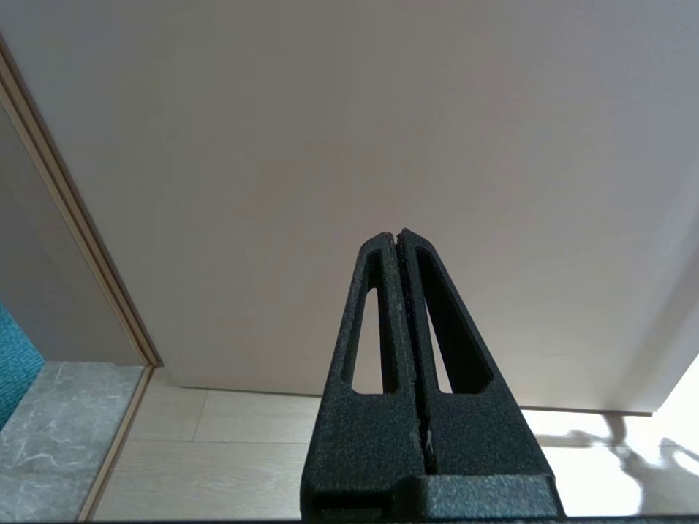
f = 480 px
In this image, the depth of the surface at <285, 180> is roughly 0.633 metres.
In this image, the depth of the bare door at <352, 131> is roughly 0.578 metres.
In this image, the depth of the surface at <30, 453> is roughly 0.878 metres.
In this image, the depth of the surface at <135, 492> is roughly 0.828 metres.
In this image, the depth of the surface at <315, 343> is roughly 0.847 metres.
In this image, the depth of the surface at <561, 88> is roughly 0.517 metres.
